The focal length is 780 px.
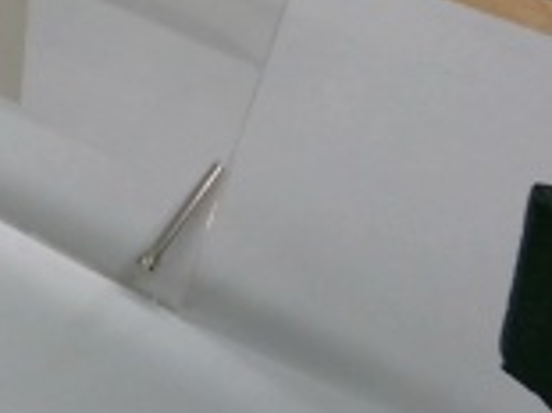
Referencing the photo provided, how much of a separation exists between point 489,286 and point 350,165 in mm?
67

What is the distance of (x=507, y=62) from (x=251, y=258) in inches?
6.97

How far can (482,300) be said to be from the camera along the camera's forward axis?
0.296 metres

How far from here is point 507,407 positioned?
10.68 inches

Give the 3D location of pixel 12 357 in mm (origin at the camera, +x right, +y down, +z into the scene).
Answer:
(-83, 48, 236)

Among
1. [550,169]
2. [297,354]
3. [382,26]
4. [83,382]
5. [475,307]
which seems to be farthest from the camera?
[382,26]

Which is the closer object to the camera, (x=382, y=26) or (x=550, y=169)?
(x=550, y=169)

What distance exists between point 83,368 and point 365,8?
0.774ft

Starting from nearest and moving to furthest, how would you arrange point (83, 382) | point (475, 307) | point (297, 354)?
point (83, 382) → point (297, 354) → point (475, 307)

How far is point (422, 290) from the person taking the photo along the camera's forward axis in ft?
0.960

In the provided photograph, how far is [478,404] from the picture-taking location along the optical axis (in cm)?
26.9

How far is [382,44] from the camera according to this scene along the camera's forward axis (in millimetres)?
379

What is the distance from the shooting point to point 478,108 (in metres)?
0.364

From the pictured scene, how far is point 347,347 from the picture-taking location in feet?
0.886

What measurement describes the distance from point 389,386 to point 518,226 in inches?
3.69

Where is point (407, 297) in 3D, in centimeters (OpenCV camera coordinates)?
(4.3, 3.1, 29.0)

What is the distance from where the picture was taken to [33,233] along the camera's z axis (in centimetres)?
26.7

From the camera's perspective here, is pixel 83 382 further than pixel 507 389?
No

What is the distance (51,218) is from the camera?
0.273 meters

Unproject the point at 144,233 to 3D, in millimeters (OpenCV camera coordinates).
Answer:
(-48, 10, 279)

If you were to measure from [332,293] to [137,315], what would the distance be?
69mm

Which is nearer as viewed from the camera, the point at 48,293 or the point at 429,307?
the point at 48,293
